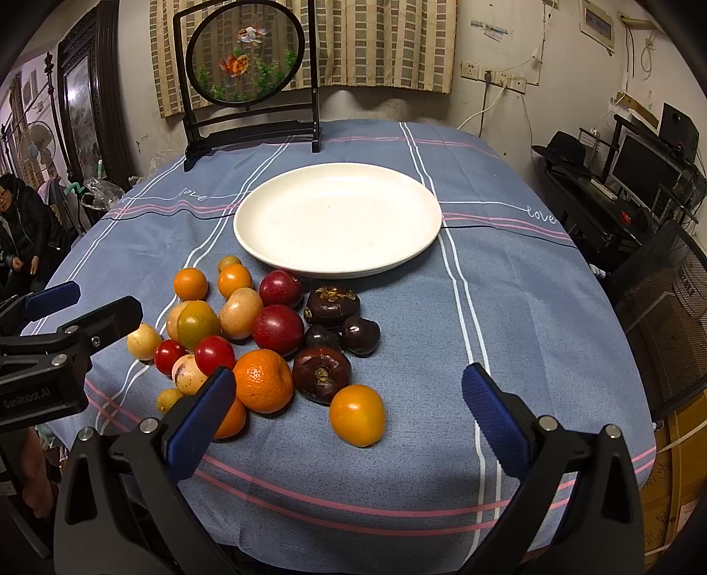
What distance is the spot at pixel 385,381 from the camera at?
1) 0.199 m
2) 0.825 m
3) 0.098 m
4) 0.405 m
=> 1)
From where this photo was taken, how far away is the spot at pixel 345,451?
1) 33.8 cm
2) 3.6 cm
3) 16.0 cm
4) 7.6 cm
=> 3)
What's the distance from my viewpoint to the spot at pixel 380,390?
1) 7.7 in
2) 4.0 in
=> 1)
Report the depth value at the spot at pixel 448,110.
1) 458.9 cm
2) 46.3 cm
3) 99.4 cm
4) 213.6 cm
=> 3)
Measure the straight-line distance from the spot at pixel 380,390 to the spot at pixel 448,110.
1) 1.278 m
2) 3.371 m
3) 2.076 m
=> 1)
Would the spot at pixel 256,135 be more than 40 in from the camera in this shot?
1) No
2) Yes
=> 1)
